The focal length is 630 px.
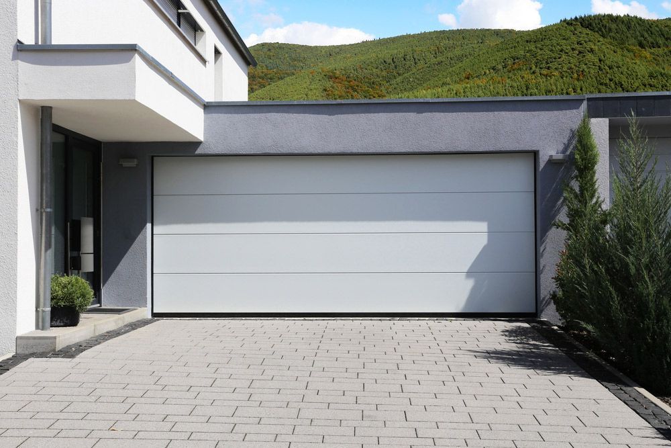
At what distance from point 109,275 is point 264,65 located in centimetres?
4991

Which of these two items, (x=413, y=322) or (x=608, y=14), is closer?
(x=413, y=322)

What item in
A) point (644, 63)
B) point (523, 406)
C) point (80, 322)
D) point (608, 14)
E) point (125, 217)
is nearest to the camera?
point (523, 406)

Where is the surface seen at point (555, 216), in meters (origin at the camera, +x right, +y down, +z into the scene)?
(3.06, -0.10, 8.81)

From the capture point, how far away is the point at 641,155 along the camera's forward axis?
19.9 feet

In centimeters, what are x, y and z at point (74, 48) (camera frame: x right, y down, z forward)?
(-263, -177, 640)

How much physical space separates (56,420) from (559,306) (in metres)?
6.05

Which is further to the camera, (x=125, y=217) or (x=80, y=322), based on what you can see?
(x=125, y=217)

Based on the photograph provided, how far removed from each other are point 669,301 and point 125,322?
6.31m

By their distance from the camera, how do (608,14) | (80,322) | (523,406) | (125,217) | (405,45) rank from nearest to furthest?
1. (523,406)
2. (80,322)
3. (125,217)
4. (608,14)
5. (405,45)

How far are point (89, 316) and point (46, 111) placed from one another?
274cm

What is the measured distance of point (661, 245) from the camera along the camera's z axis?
5.70 meters

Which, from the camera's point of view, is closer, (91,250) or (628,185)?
(628,185)

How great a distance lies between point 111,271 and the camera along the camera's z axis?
897cm

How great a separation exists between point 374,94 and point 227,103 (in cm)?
3210

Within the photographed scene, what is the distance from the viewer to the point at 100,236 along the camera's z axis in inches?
354

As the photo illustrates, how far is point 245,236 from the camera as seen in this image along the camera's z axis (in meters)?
9.08

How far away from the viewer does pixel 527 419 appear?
4488 millimetres

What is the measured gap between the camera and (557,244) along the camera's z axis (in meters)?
8.79

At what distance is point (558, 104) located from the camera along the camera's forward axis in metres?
8.79

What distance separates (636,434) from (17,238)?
5.79m

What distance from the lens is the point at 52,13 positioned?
22.7 feet

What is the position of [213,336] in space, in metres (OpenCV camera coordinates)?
(-1.46, 1.34, 7.60)
